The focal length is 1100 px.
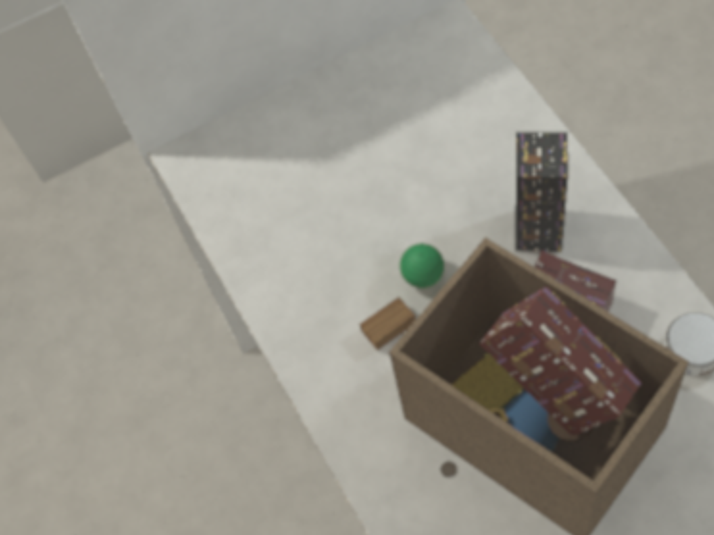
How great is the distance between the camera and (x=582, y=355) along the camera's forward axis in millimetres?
1284

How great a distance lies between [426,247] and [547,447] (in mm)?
350

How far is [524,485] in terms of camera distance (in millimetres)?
1393

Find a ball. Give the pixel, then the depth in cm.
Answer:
[422,266], 157.8 cm

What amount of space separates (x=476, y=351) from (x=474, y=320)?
0.062 metres

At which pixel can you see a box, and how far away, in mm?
(541, 189), 1493 mm

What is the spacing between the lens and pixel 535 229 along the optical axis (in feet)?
5.198

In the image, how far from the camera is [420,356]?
1.421 meters

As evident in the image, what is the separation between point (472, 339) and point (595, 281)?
192 mm

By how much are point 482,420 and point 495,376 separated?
0.681 feet

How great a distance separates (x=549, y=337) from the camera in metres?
1.274

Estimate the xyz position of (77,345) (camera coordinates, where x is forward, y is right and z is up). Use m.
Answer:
(2.530, -0.626, -0.178)

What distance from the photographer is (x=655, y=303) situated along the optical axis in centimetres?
157.2

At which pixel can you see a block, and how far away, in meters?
[387,324], 1.577 meters

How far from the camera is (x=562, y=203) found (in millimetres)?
1517

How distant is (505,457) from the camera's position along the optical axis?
1.353 meters

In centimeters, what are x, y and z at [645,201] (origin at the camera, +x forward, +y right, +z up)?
(253.3, 67.1, 15.3)
